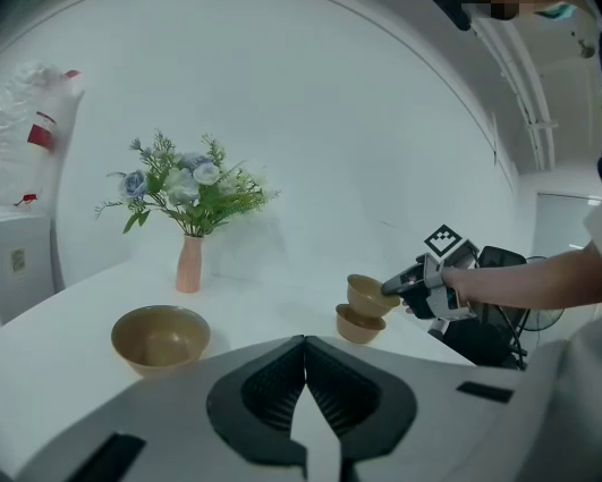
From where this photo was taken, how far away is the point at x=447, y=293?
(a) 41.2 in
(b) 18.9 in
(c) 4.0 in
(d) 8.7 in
(d)
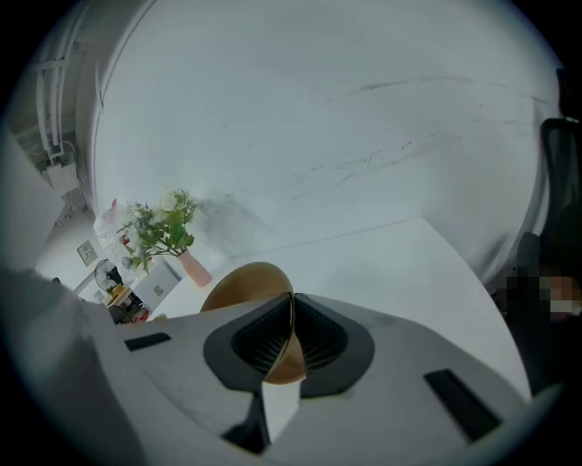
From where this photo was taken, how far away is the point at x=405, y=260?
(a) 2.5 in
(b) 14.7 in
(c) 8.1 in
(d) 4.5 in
(c)
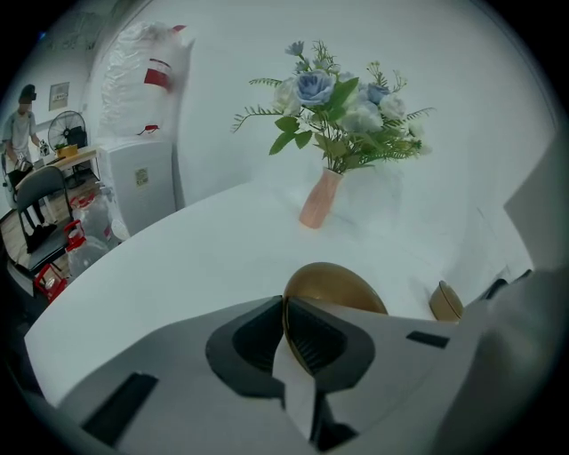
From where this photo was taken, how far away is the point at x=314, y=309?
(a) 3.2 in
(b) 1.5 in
(a)
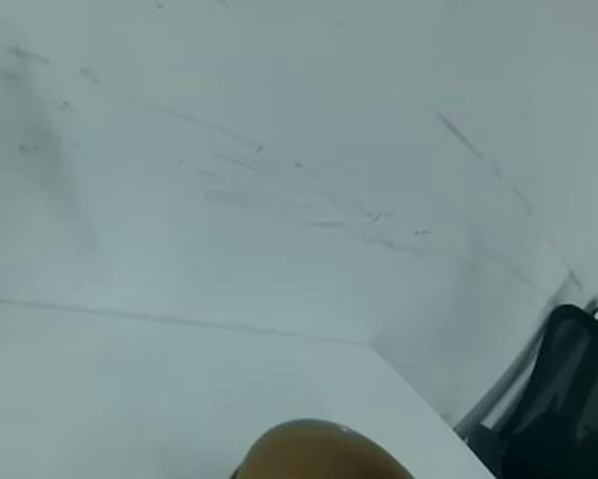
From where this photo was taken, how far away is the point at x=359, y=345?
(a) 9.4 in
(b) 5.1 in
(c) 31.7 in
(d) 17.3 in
(d)
